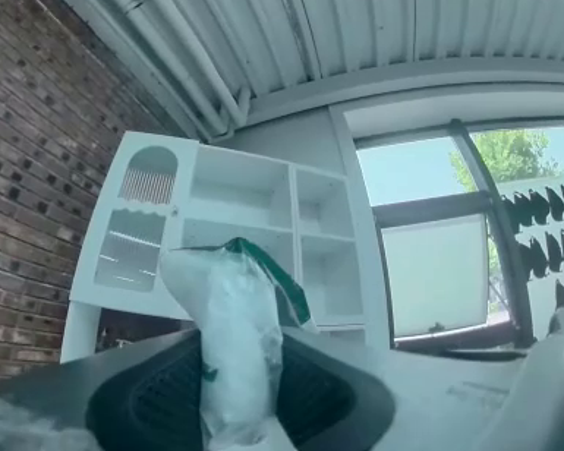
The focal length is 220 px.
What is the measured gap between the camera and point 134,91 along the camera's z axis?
0.952m

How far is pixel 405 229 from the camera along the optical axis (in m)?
1.489

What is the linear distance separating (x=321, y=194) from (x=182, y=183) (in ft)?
2.256

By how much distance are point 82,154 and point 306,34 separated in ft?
4.855

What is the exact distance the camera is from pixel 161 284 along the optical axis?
54.2cm

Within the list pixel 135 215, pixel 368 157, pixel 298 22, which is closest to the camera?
pixel 135 215

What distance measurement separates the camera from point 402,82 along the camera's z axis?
1.330 metres

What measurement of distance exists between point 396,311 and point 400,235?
1.618 ft

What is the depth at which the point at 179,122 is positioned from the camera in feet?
4.409

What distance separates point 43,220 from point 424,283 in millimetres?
2010

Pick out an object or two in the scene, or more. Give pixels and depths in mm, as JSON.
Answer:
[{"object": "pack", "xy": [238, 325], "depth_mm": 87}]

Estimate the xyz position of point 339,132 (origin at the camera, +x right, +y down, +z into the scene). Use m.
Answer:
(0.391, -0.600, 1.407)

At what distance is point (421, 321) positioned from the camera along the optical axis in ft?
4.371

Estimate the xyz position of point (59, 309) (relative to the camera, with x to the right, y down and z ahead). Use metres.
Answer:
(-0.780, 0.331, 0.522)

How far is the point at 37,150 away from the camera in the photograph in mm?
464

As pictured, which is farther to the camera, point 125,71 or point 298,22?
point 298,22

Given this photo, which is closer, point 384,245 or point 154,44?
point 154,44

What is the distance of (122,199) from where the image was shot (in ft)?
1.878
